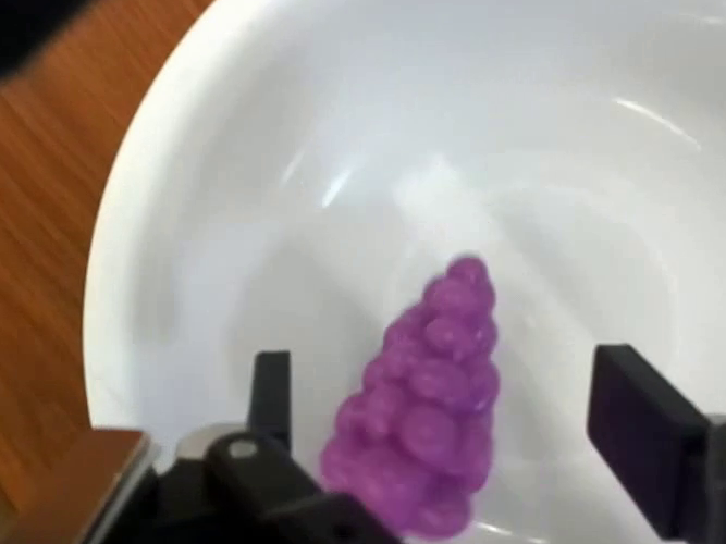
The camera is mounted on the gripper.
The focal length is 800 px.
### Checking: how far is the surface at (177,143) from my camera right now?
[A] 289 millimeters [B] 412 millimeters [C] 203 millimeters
[C] 203 millimeters

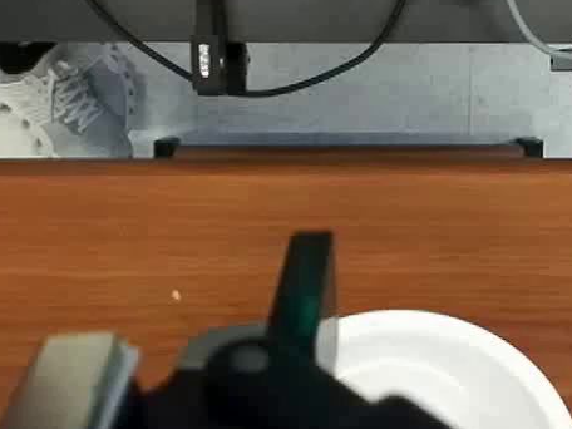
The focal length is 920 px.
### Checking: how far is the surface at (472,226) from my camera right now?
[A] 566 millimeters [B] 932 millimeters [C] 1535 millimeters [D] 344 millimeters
[A] 566 millimeters

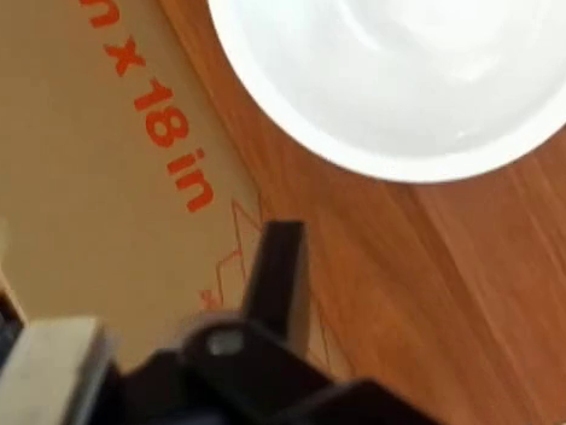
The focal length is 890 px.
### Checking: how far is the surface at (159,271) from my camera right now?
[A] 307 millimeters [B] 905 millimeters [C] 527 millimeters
[C] 527 millimeters

